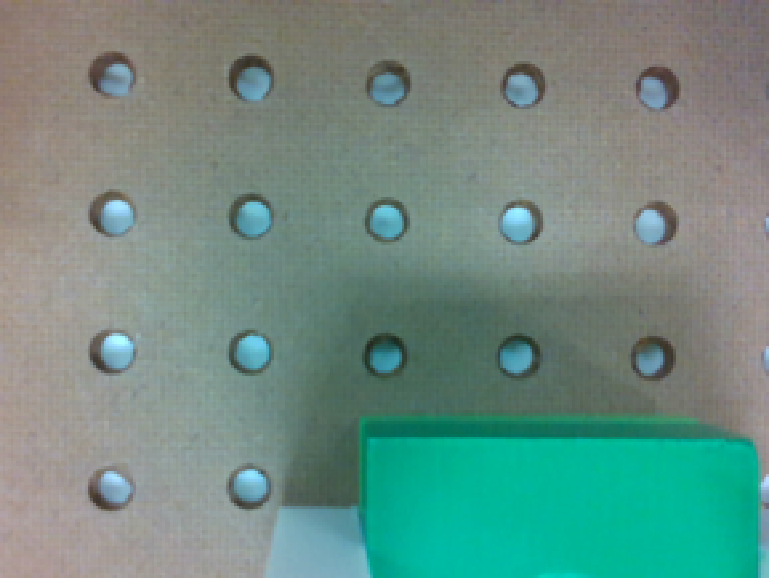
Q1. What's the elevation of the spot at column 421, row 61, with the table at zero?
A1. 0mm.

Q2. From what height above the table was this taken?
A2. 148mm.

